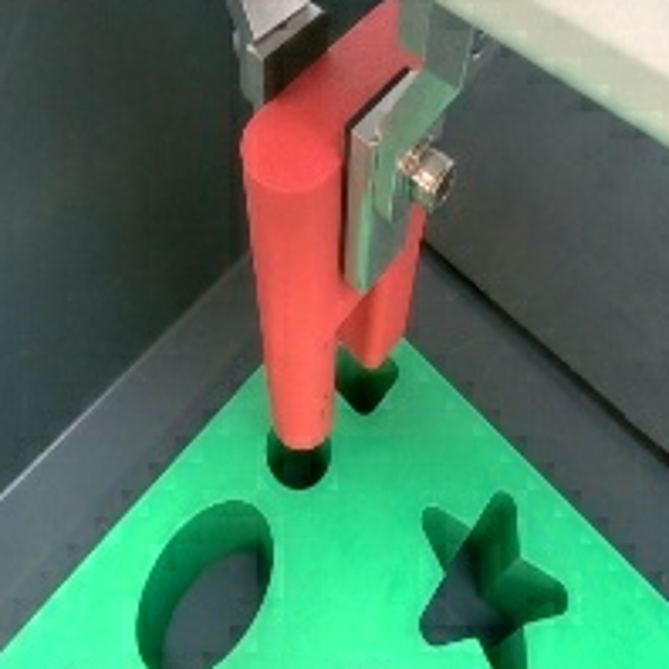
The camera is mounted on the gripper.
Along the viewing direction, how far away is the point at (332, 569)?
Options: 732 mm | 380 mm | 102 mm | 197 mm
197 mm
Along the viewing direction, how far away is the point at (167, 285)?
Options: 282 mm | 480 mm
282 mm
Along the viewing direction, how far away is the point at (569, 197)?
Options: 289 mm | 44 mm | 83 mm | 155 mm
289 mm
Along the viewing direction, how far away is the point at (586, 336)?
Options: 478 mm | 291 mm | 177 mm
291 mm
